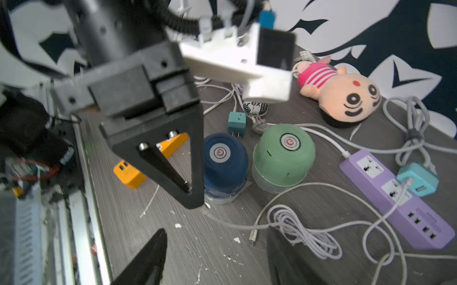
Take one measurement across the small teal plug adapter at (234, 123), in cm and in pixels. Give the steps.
True size ≈ 4.1 cm
Opposite edges: (227, 123), (245, 124)
Size in pixels = √((245 - 227)² + (124 - 123)²) = 18 px
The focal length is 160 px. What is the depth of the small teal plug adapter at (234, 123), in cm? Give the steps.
Distance = focal length × true size / size in pixels = 160 × 4.1 / 18 = 36.4 cm
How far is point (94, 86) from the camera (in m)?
0.077
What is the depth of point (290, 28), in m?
0.575
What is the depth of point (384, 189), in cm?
26.9
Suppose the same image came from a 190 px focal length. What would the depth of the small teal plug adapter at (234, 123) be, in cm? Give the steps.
Distance = focal length × true size / size in pixels = 190 × 4.1 / 18 = 43.3 cm
